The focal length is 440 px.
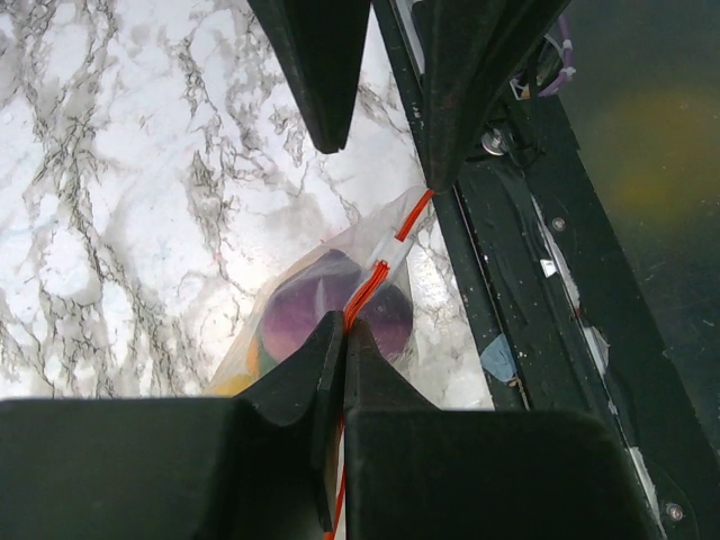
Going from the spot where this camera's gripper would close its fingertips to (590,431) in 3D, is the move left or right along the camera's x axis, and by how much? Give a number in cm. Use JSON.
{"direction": "right", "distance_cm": 2.3}

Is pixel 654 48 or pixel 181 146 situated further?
pixel 654 48

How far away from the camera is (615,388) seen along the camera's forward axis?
0.353m

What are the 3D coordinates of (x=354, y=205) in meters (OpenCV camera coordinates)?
(-0.007, -0.064, 0.404)

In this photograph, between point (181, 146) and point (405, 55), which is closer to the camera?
point (181, 146)

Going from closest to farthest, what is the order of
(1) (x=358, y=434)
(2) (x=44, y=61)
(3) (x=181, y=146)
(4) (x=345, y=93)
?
1. (1) (x=358, y=434)
2. (4) (x=345, y=93)
3. (3) (x=181, y=146)
4. (2) (x=44, y=61)

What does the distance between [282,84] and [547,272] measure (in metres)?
0.316

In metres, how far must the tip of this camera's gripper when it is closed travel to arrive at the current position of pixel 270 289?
0.236

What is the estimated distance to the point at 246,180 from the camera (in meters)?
0.412

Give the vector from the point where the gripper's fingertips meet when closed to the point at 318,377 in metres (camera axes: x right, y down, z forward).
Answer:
(-0.003, 0.003, -0.057)

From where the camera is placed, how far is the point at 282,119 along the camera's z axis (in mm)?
434

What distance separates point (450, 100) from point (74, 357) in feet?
1.256

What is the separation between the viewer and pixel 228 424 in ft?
0.113

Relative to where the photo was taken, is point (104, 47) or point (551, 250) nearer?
point (551, 250)

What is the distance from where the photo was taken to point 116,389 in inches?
13.89

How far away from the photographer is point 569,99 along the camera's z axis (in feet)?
1.439

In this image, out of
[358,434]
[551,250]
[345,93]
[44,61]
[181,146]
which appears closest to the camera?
[358,434]

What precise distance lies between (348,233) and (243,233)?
0.095 m

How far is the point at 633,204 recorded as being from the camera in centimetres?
40.3

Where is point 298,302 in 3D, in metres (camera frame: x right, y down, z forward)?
(-0.028, 0.012, 0.193)

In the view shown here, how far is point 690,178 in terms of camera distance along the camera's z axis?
0.412 meters

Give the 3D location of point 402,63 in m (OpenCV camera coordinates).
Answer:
(0.041, -0.221, 0.457)

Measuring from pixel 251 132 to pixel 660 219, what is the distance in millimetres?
393

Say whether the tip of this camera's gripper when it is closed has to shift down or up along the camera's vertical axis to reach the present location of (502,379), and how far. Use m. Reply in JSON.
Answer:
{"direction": "down", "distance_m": 0.069}

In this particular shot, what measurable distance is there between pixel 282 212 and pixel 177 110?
15.8 centimetres

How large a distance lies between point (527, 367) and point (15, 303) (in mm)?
438

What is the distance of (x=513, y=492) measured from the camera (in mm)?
29
